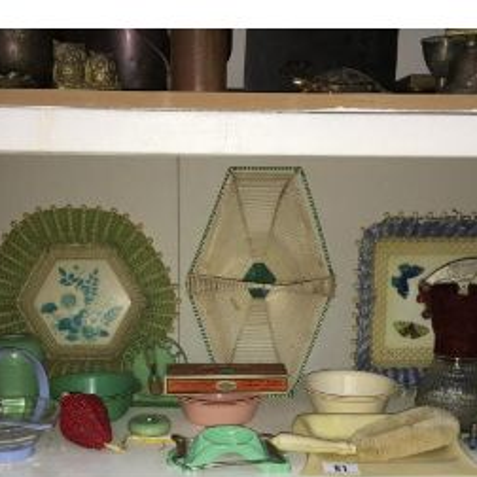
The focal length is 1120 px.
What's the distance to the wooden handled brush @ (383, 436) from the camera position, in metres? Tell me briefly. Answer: The range from the camera to the wooden handled brush @ (383, 436) is 1.28m.
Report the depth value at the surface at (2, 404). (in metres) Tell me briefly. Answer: The surface at (2, 404) appears at a camera distance of 1.34m.
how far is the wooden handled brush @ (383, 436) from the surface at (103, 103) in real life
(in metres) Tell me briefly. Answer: distance from the surface at (103, 103) to the wooden handled brush @ (383, 436) is roughly 0.49m
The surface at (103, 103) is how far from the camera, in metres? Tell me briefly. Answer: Relative to the camera, the surface at (103, 103) sits at a depth of 1.12m.
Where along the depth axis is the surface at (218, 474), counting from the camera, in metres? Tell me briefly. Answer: The distance between the lens and the surface at (218, 474) is 1.24m.
